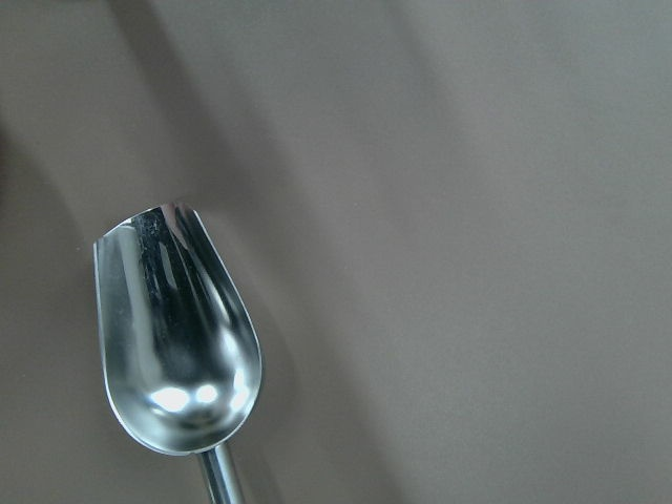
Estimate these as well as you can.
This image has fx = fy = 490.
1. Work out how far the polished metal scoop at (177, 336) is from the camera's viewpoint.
0.290 metres.
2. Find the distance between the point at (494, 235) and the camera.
0.292 metres.
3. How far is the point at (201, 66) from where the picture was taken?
0.296 metres.
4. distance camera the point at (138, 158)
0.307 metres.
